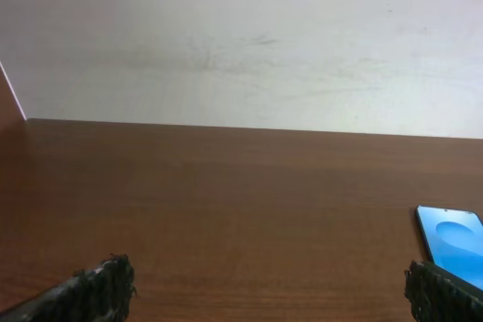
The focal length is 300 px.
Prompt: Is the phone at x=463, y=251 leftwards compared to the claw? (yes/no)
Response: No

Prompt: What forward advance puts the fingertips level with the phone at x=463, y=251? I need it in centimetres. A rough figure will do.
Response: 19 centimetres

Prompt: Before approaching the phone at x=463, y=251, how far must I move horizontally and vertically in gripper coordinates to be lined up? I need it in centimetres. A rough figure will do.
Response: 21 centimetres to the right / 16 centimetres down

